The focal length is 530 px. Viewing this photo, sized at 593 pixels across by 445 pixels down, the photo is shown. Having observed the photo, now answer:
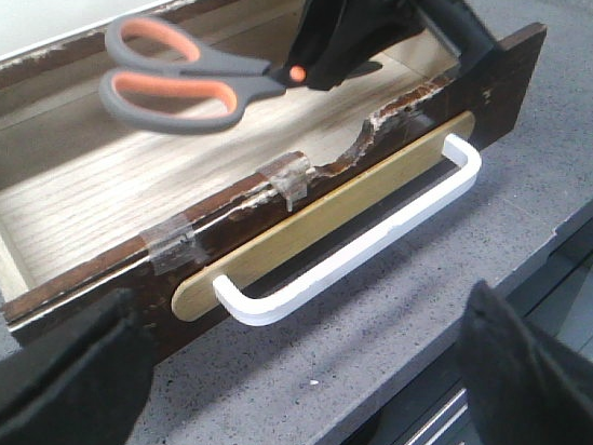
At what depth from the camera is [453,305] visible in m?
0.398

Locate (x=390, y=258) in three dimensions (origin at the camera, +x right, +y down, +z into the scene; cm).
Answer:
(7.7, 3.0, 43.2)

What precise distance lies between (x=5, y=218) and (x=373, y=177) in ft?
0.730

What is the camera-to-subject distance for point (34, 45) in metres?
0.288

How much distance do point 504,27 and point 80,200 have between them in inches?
21.97

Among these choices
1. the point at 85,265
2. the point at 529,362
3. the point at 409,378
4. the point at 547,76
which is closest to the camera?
the point at 529,362

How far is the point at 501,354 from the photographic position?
9.4cm

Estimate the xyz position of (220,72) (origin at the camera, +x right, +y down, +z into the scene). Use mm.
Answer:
(-40, -78, 277)

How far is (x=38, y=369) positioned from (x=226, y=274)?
163 millimetres

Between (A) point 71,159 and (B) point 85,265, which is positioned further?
(A) point 71,159

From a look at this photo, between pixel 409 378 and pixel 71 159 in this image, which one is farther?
pixel 409 378

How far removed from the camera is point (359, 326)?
39.3 cm

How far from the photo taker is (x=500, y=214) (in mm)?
452

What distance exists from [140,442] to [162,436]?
14 millimetres

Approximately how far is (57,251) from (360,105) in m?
0.219

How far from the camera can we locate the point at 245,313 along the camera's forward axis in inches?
9.11

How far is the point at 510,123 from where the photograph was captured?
1.147ft

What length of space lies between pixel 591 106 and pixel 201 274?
0.478 m

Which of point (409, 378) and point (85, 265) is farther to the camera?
point (409, 378)

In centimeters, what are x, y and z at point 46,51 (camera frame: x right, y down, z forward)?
(-13.5, -9.3, 29.0)

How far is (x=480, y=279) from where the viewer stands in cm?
41.1

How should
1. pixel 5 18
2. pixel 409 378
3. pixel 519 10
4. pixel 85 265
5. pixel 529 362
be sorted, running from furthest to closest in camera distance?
pixel 519 10
pixel 409 378
pixel 5 18
pixel 85 265
pixel 529 362

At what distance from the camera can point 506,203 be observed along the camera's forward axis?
0.459 meters
